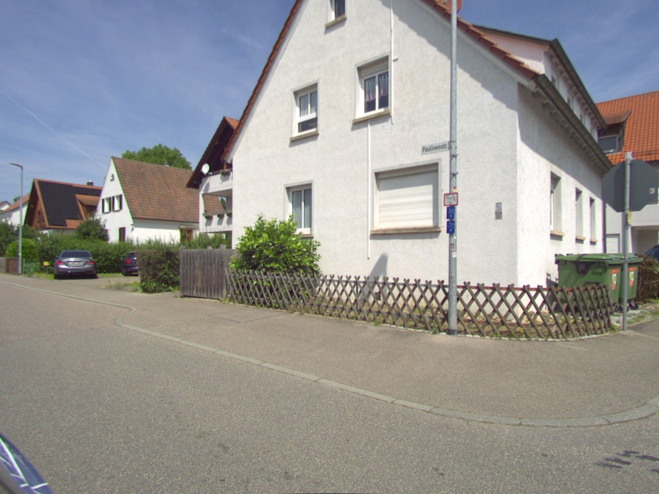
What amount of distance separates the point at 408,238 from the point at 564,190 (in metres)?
4.62

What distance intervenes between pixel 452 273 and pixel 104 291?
12900 millimetres

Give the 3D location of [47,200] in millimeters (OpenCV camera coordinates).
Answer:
(-31785, -5128, 46477)

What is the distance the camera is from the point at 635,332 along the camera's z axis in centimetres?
708

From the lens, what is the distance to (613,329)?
7.12 metres

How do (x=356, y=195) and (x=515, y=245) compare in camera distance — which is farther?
(x=356, y=195)

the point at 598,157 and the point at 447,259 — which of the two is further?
the point at 598,157

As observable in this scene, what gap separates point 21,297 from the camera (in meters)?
14.0

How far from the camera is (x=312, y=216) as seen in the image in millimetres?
11193

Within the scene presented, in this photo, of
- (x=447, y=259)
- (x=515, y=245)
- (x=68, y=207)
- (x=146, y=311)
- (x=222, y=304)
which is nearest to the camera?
(x=515, y=245)

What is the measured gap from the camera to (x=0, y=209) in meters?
74.7

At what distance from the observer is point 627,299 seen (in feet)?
23.6

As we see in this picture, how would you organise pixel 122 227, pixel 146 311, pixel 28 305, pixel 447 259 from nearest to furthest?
pixel 447 259
pixel 146 311
pixel 28 305
pixel 122 227

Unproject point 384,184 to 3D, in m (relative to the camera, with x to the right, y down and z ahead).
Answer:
(1.32, -1.46, 9.87)

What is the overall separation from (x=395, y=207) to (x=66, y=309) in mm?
8840

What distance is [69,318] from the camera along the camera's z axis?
9347 millimetres

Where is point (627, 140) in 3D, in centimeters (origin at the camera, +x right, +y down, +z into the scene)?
(1737, -601, 2379)

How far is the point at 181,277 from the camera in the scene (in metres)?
12.0

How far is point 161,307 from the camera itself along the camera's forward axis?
10.5m

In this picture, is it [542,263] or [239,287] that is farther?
[239,287]

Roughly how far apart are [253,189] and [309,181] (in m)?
2.48

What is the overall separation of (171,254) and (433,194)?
8.75 m

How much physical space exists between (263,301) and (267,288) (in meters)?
0.31
